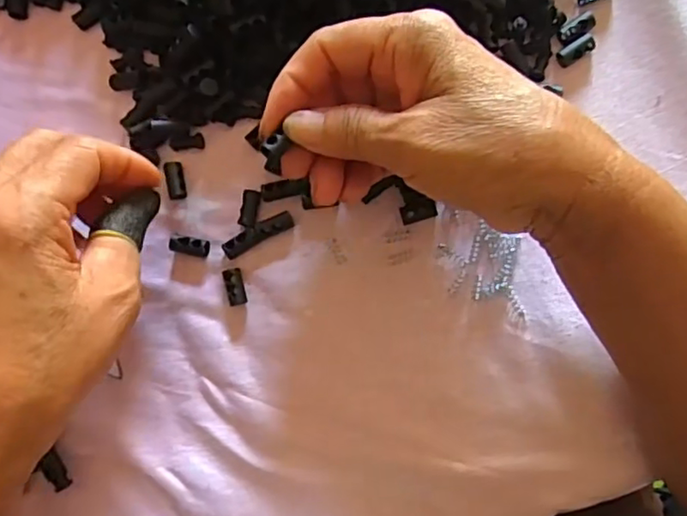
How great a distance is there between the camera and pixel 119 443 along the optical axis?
1.024 ft

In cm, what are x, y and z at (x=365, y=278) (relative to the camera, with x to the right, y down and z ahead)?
(1.1, 1.0, 30.1)

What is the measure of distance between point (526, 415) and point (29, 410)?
0.682 ft

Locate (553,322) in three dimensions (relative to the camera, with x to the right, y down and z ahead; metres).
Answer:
(0.103, 0.031, 0.287)

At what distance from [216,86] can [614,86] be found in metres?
0.199

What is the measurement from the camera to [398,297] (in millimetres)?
298

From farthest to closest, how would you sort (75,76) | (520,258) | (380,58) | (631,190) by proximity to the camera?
(75,76) → (520,258) → (380,58) → (631,190)

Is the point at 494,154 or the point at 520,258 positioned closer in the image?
the point at 494,154

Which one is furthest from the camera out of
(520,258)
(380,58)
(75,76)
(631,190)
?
(75,76)

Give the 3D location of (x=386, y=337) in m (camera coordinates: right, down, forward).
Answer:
(0.021, 0.039, 0.297)

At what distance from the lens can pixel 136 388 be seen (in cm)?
31.4

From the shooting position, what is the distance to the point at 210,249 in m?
0.314

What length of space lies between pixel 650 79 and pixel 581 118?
0.349ft

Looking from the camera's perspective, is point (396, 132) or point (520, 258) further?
point (520, 258)

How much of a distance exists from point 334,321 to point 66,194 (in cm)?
13.0

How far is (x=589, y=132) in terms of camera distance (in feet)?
0.697

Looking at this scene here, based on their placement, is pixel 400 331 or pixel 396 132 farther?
pixel 400 331

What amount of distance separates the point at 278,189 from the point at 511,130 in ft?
0.445

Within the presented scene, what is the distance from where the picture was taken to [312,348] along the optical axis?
0.302 meters

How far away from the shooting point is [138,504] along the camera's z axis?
307mm

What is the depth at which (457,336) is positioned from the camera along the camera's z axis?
29.3cm

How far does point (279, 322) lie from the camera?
12.04 inches

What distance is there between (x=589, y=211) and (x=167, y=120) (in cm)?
21.0
